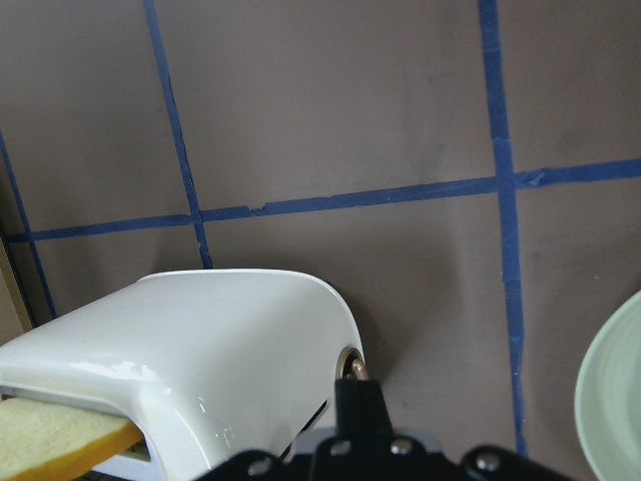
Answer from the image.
Q: For this image, determine the depth of the lever at <350, 364>. Measure in cm.
A: 31.2 cm
Q: What distance is the spot at pixel <78, 228> from the camera at? Measure in cm.
A: 46.7 cm
Q: Is the spot at pixel <566, 430> or is the spot at pixel <218, 434> the farther one from the camera?
A: the spot at pixel <566, 430>
Q: How far is the spot at pixel <566, 430> to the lever at <350, 364>? Measure in cm.
A: 15.0 cm
Q: How distant is the spot at pixel <179, 449> from the spot at pixel <218, 434>? Measure in cm.
A: 2.2 cm
Q: Depth estimate for the spot at pixel <528, 165>, please. Measure in cm.
A: 27.4 cm
Q: Say whether the spot at pixel <302, 61> is located less than 13 cm from the camera that shot this.
A: nope
